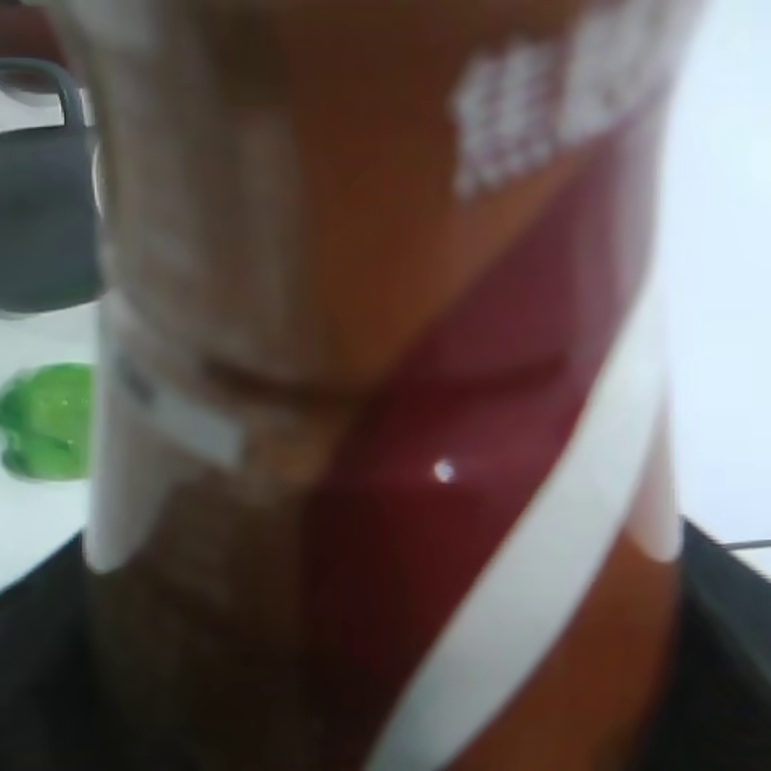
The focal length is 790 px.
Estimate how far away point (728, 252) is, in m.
0.515
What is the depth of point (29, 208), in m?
0.348
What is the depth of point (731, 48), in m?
0.501
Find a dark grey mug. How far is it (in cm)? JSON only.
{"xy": [23, 225], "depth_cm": 35.1}
